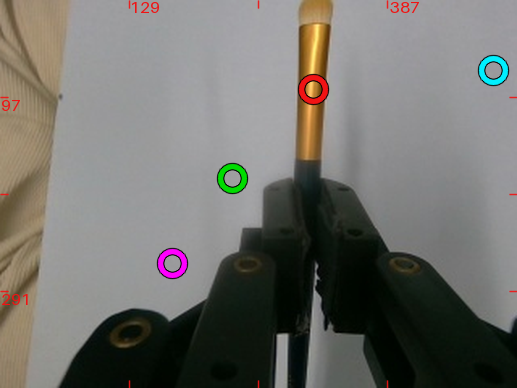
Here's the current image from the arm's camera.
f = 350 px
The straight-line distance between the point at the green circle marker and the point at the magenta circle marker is 5 centimetres.
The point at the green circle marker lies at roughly 19 centimetres from the camera.
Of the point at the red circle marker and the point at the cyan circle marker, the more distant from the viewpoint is the point at the cyan circle marker.
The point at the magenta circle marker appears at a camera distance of 18 centimetres.
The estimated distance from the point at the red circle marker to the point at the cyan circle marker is 17 centimetres.
